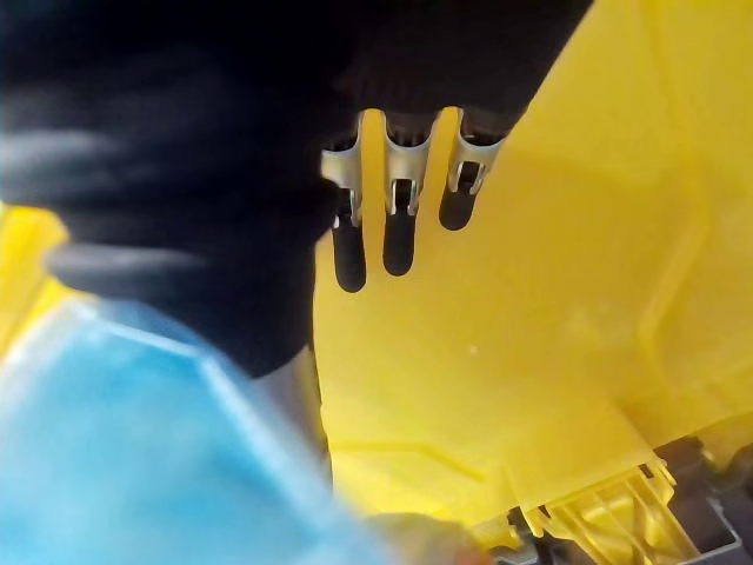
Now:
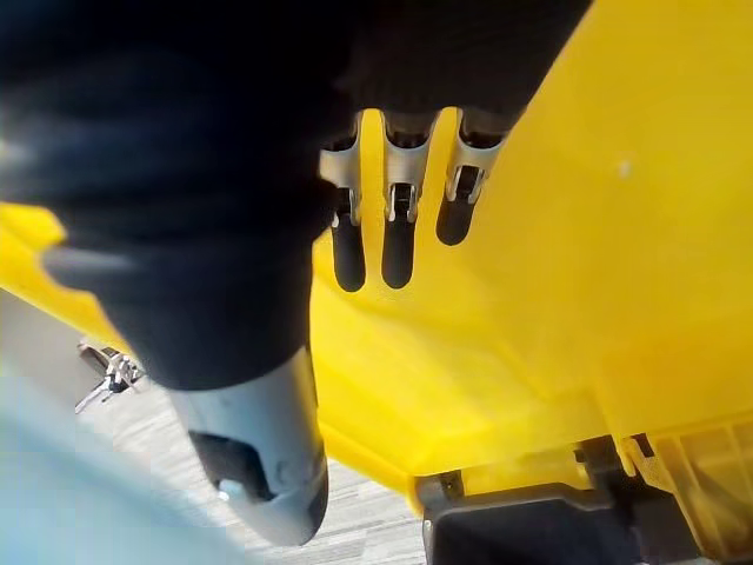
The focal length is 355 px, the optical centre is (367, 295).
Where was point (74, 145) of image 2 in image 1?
on the gripper
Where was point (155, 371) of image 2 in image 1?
on the gripper
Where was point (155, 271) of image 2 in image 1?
on the gripper
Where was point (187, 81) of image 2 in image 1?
on the gripper
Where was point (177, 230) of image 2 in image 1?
on the gripper
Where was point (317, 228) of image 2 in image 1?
on the gripper
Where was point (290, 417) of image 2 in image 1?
on the gripper
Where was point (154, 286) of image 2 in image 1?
on the gripper
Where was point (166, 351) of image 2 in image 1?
on the gripper
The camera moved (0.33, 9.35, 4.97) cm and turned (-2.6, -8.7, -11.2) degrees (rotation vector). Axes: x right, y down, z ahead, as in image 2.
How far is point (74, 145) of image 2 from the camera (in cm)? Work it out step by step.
Same point in image 1: it moves with the camera, so can't triangulate
Estimated depth ≈ 3.8 cm
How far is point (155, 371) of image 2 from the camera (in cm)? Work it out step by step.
Same point in image 1: it moves with the camera, so can't triangulate
Estimated depth ≈ 5.4 cm
